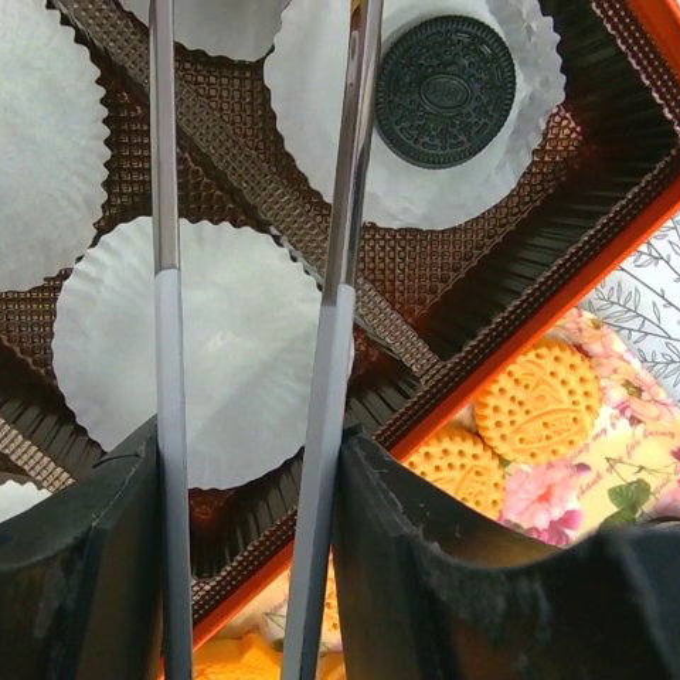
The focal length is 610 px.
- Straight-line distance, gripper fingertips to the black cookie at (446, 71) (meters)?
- around 0.134 m
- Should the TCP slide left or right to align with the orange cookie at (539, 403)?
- right
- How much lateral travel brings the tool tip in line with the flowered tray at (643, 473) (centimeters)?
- 16.1 cm to the right
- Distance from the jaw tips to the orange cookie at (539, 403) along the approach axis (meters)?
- around 0.048 m
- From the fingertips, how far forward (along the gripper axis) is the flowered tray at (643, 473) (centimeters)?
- around 3.9 cm
